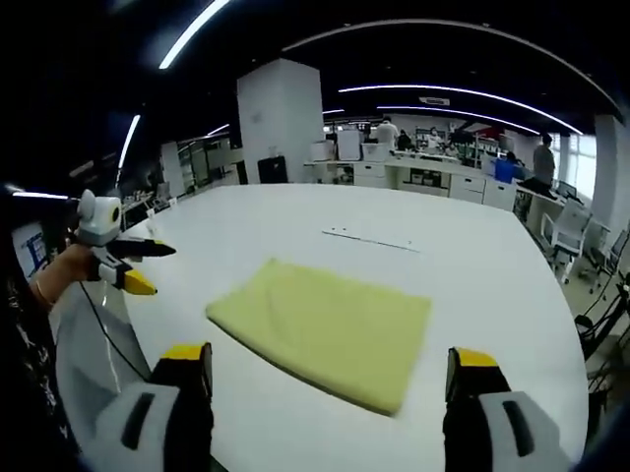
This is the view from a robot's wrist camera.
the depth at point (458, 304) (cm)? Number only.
31.5
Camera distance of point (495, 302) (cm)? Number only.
29.7
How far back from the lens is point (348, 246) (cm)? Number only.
53.5
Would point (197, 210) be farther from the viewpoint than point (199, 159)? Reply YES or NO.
NO
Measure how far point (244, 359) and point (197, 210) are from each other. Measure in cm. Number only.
109.9
